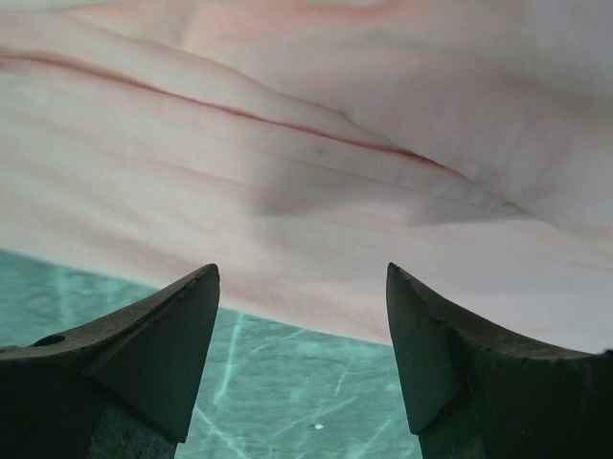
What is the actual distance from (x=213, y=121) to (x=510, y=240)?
142 mm

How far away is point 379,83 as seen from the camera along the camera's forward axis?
13.6 cm

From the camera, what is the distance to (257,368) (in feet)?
0.826

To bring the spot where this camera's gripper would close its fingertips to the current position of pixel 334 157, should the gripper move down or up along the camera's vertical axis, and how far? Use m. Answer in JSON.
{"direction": "up", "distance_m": 0.047}

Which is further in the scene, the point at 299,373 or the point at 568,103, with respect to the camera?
the point at 299,373

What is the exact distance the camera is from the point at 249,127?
15.0 centimetres

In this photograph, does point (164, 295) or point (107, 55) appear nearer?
point (164, 295)

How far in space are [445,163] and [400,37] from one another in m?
0.052

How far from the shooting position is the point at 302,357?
9.44 inches

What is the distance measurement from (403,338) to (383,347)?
0.386 feet

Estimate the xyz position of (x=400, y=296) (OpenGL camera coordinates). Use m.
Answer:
(0.028, -0.023, -0.123)

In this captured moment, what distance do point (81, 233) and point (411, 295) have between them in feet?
0.552

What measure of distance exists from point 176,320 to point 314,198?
84 mm

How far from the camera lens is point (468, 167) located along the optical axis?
0.503 feet

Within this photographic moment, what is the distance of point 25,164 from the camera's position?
0.552 ft

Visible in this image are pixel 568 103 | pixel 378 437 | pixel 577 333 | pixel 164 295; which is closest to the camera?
pixel 164 295

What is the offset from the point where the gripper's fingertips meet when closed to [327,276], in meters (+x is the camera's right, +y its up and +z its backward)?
(0.012, -0.007, -0.047)

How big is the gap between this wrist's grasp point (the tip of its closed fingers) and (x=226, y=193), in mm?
52

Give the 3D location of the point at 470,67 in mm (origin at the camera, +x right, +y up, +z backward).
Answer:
(55, 56, -131)

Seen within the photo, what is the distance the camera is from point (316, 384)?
258mm

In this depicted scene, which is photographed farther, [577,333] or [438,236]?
[577,333]

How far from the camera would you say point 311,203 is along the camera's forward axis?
0.556 ft

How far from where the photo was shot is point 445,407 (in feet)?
0.263

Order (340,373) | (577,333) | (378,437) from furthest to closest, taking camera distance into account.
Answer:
(378,437) > (340,373) > (577,333)

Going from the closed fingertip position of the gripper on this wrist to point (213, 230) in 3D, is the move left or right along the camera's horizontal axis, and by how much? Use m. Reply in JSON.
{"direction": "left", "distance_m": 0.044}

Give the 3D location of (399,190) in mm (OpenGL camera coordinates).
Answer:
(37, 16, -162)

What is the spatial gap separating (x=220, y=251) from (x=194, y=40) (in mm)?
98
